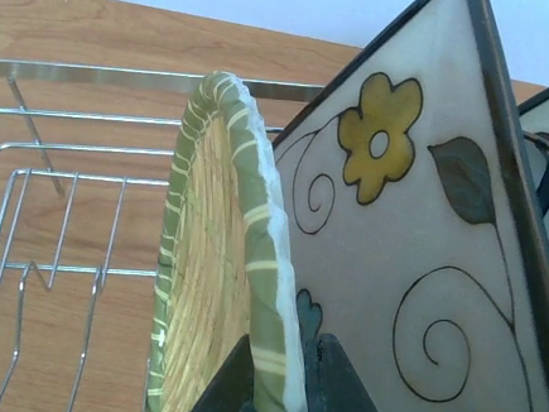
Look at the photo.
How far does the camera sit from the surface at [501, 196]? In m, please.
0.118 m.
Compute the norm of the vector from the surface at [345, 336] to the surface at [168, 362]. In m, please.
0.074 m.
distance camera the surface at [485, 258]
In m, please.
0.123 m.
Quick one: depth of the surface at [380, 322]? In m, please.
0.163 m.
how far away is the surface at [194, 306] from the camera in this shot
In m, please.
0.176 m.
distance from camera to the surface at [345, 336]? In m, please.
0.180 m.
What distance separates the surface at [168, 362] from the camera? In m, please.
0.203 m.
